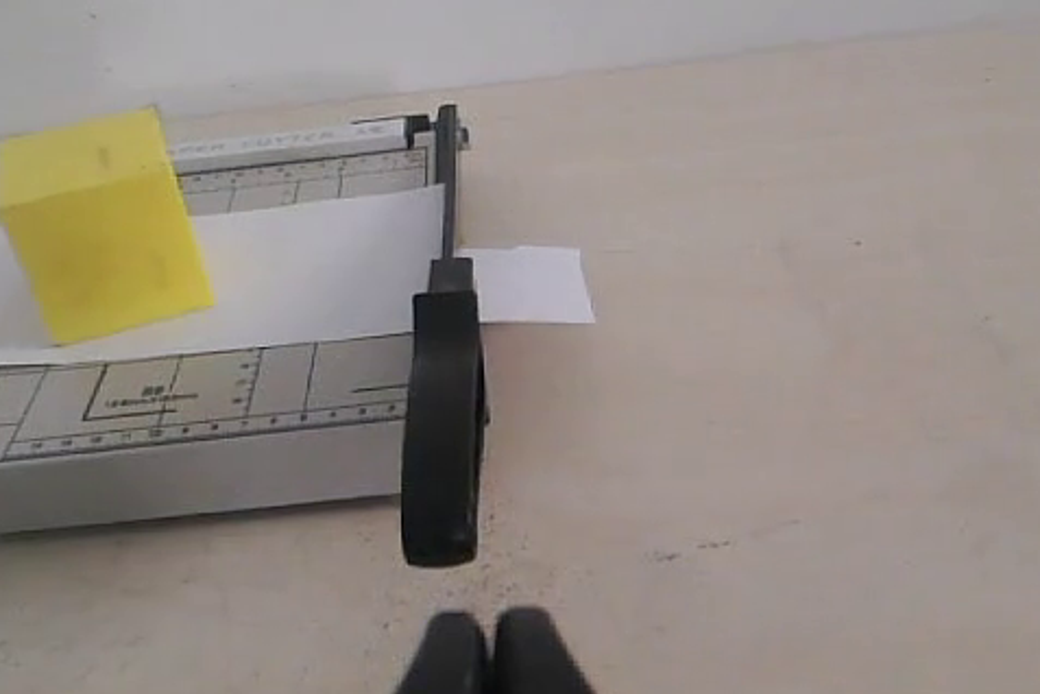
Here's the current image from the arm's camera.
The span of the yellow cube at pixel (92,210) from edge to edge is 6 cm.
